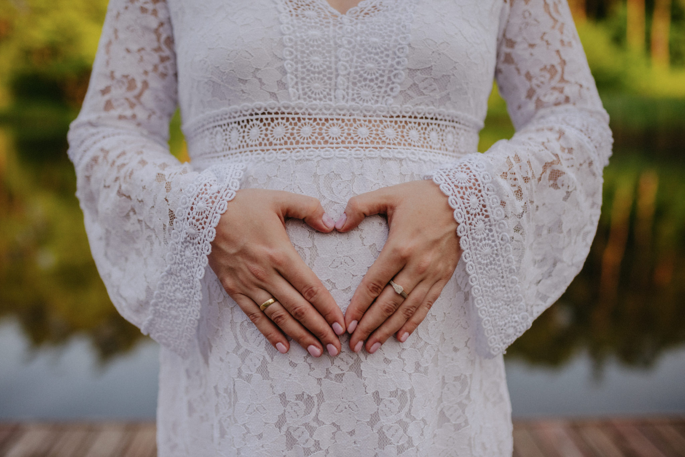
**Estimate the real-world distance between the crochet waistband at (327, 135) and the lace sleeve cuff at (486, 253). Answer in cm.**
18.6 cm

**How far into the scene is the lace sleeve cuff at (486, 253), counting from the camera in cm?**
50.3 cm

